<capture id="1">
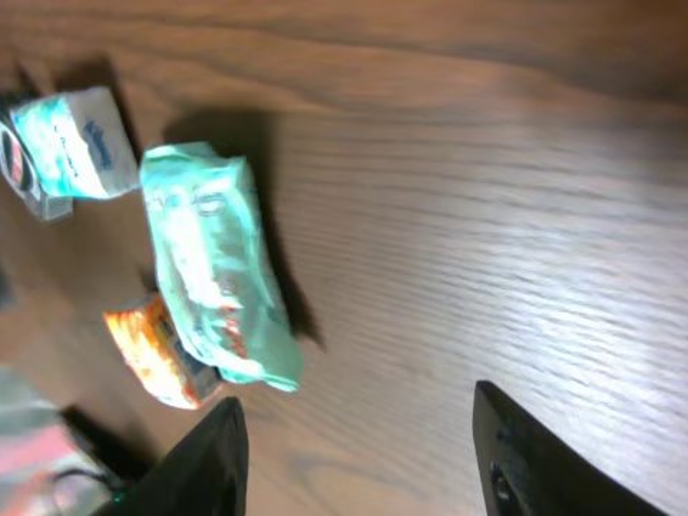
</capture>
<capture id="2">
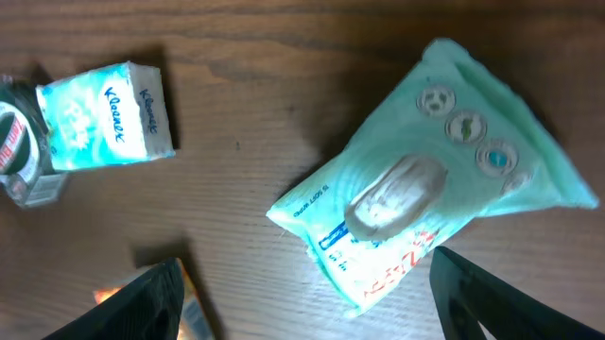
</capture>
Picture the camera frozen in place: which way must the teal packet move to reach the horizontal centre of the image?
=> left
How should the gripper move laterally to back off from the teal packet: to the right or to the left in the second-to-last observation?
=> right
